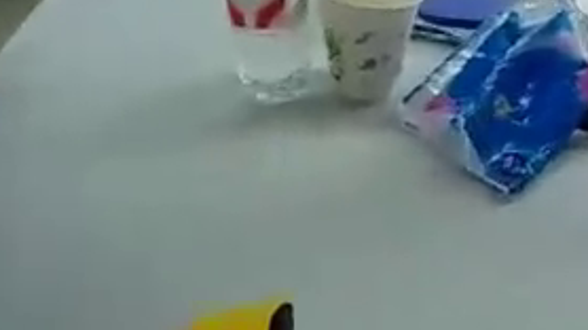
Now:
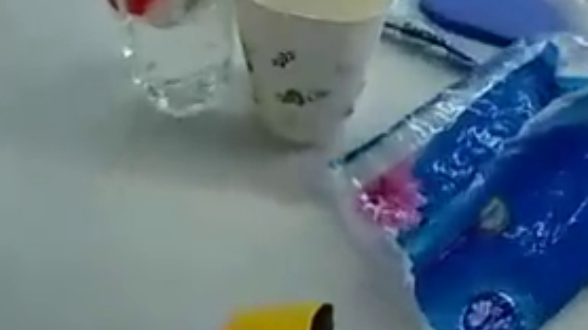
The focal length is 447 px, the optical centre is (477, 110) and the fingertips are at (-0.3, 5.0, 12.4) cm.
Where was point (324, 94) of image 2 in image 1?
[388, 57]
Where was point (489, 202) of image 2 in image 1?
[497, 97]
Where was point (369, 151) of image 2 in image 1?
[417, 93]
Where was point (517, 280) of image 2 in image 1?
[524, 142]
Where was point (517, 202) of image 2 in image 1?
[513, 96]
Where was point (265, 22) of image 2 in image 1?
[351, 16]
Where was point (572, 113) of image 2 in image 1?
[532, 43]
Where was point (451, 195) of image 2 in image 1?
[475, 100]
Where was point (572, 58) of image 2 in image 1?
[527, 16]
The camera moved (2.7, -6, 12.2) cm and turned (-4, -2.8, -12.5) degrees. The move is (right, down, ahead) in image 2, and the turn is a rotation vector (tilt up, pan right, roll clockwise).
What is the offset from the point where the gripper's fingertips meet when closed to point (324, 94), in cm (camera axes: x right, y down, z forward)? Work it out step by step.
In image 1: (388, 57)
Lens distortion: small
Corrected for the turn = (388, 57) rotated by (4, 2.8, 12.5) degrees = (426, 10)
Parallax in x = 426 − 324 = 102 px
Pixels from centre = 426 − 477 = -51 px
Depth = (focal length × move right − pixels from centre × move ahead) / parallax = (447 × 2.7 − (-51) × 12.2) / 102 = (1206.9 − (-622.2)) / 102 = 1829.1 / 102 = 17.9 cm
Right of the camera ≈ -6.4 cm
Down from the camera ≈ -0.7 cm
From the fingertips = (right, down, depth) − fingertips = (-6.4, -0.7, 17.9) − (-0.3, 5.0, 12.4) = (-6.1, -5.7, 5.5) cm
Between the fingers? no
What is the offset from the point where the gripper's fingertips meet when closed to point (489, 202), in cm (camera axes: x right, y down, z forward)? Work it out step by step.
In image 1: (497, 97)
Lens distortion: small
Corrected for the turn = (497, 97) rotated by (4, 2.8, 12.5) degrees = (525, 73)
Parallax in y = 73 − 202 = -129 px
Pixels from centre = 73 − 110 = -37 px
Depth = (focal length × move down − pixels from centre × move ahead) / parallax = (447 × (-6) − (-37) × 12.2) / (-129) = (-2682 − (-451.4)) / (-129) = -2230.6 / (-129) = 17.3 cm
Right of the camera = (x − centre x) × depth / focal length = (489 − 477) × 17.3 / 447 = 0.5 cm
Down from the camera = (y − centre y) × depth / focal length = (202 − 110) × 17.3 / 447 = 3.6 cm
From the fingertips = (right, down, depth) − fingertips = (0.5, 3.6, 17.3) − (-0.3, 5.0, 12.4) = (0.8, -1.4, 4.9) cm
Between the fingers? no
